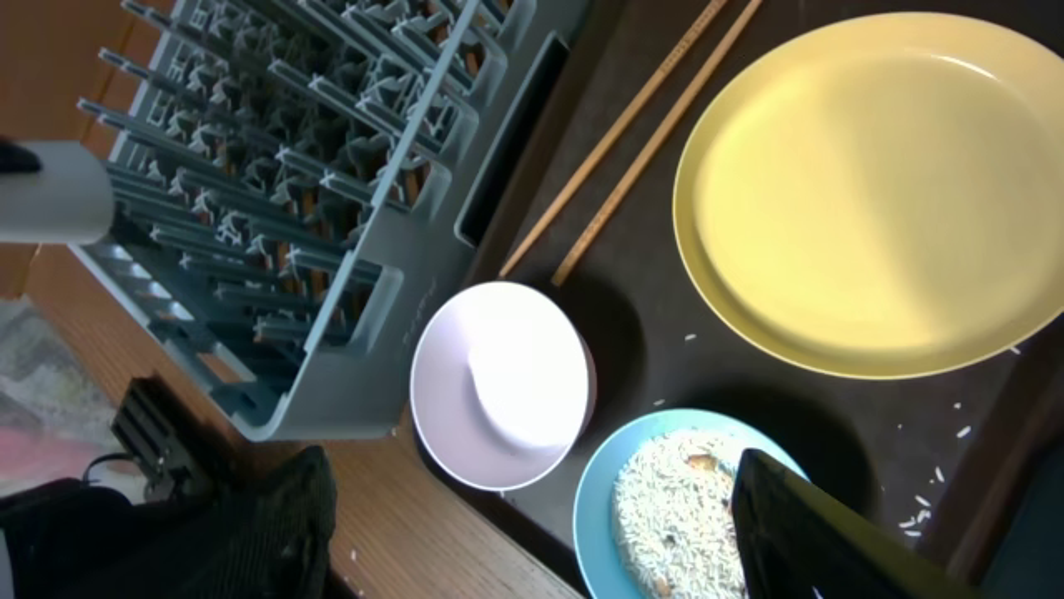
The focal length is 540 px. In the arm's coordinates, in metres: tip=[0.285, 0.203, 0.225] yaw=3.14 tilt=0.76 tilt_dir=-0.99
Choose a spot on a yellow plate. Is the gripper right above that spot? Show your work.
Yellow plate: at (870, 197)
Spot straight below the gripper: (718, 433)
Error right in the image ≈ 0.081 m
Error up in the image ≈ 0.121 m
Image right, in the arm's axes = (cos(yaw), sin(yaw)) = (cos(3.14), sin(3.14)) = (-1.000, 0.002)
Image up, in the arm's axes = (-sin(yaw), cos(yaw)) = (-0.002, -1.000)
Move = error right × image right + error up × image up = 0.081 × (-1.000, 0.002) + 0.121 × (-0.002, -1.000) = (-0.081, -0.121) m
New position = tip + move = (0.285, 0.203) + (-0.081, -0.121) = (0.204, 0.082) m
Length of the move = √((-0.081)² + (-0.121)²) = 0.146 m
Lined up (within 0.02 m)? 0.146 ≥ 0.02, so no
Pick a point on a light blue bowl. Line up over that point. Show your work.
Light blue bowl: at (589, 526)
Spot straight below the gripper: (718, 433)
Error right in the image ≈ -0.065 m
Error up in the image ≈ -0.049 m
Image right, in the arm's axes = (cos(yaw), sin(yaw)) = (cos(3.14), sin(3.14)) = (-1.000, 0.002)
Image up, in the arm's axes = (-sin(yaw), cos(yaw)) = (-0.002, -1.000)
Move = error right × image right + error up × image up = -0.065 × (-1.000, 0.002) + (-0.049) × (-0.002, -1.000) = (0.065, 0.049) m
New position = tip + move = (0.285, 0.203) + (0.065, 0.049) = (0.350, 0.252) m
Length of the move = √(0.065² + 0.049²) = 0.081 m
Lined up before the move (within 0.02 m)? 0.081 ≥ 0.02, so no
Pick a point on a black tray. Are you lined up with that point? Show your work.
Black tray: at (866, 431)
Spot straight below the gripper: (718, 433)
Error right in the image ≈ 0.069 m
Error up in the image ≈ 0.002 m
Image right, in the arm's axes = (cos(yaw), sin(yaw)) = (cos(3.14), sin(3.14)) = (-1.000, 0.002)
Image up, in the arm's axes = (-sin(yaw), cos(yaw)) = (-0.002, -1.000)
Move = error right × image right + error up × image up = 0.069 × (-1.000, 0.002) + 0.002 × (-0.002, -1.000) = (-0.069, -0.002) m
New position = tip + move = (0.285, 0.203) + (-0.069, -0.002) = (0.216, 0.201) m
Length of the move = √((-0.069)² + (-0.002)²) = 0.069 m
Lined up (within 0.02 m)? 0.069 ≥ 0.02, so no
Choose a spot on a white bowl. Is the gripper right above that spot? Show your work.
White bowl: at (504, 368)
Spot straight below the gripper: (718, 433)
Error right in the image ≈ -0.135 m
Error up in the image ≈ 0.038 m
Image right, in the arm's axes = (cos(yaw), sin(yaw)) = (cos(3.14), sin(3.14)) = (-1.000, 0.002)
Image up, in the arm's axes = (-sin(yaw), cos(yaw)) = (-0.002, -1.000)
Move = error right × image right + error up × image up = -0.135 × (-1.000, 0.002) + 0.038 × (-0.002, -1.000) = (0.135, -0.038) m
New position = tip + move = (0.285, 0.203) + (0.135, -0.038) = (0.420, 0.165) m
Length of the move = √(0.135² + (-0.038)²) = 0.140 m
Lined up (within 0.02 m)? 0.140 ≥ 0.02, so no
